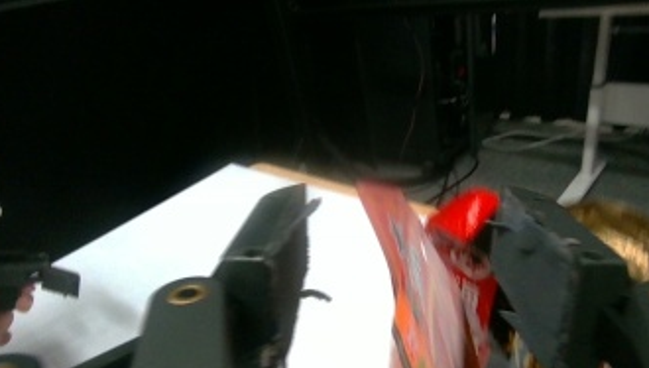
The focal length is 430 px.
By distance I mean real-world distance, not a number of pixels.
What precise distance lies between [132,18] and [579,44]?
1.819 meters

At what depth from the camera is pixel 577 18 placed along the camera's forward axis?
1.838m

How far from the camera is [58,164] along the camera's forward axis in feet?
4.086

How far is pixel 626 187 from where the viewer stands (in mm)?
1560

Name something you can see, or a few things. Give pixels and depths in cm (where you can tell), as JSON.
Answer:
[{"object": "gold-brown packet", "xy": [640, 239], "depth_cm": 21.8}, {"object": "orange packet", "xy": [425, 309]}]

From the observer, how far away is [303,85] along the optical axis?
1746 mm

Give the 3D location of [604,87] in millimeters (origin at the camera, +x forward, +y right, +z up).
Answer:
(1472, 1012, 349)

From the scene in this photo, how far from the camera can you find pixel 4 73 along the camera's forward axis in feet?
3.675

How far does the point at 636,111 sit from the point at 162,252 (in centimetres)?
161.7

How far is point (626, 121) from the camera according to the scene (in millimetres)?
1488

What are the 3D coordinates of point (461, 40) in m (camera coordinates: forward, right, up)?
(2.076, 0.674, 0.705)

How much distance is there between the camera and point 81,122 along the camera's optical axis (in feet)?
4.171

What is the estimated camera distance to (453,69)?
1989mm

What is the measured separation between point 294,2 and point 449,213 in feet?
5.082

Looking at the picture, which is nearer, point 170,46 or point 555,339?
point 555,339

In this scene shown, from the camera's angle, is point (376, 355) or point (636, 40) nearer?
point (376, 355)

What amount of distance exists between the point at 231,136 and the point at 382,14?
73.4 centimetres
